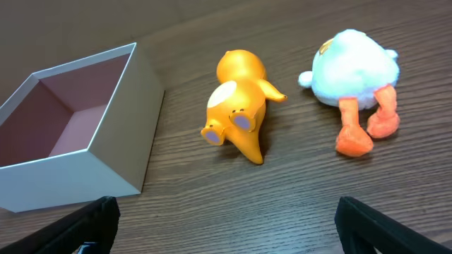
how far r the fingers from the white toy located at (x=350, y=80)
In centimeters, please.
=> 19.3 cm.
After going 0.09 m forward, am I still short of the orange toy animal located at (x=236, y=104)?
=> yes
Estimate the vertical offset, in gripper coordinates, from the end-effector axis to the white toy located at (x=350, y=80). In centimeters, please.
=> It's 2.0 cm up.
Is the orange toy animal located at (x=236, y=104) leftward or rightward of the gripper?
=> Easy: right.
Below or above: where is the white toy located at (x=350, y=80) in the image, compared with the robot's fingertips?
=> The white toy located at (x=350, y=80) appears above the robot's fingertips in the image.
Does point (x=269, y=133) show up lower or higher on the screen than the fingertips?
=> In the image, point (x=269, y=133) appears higher than the fingertips.
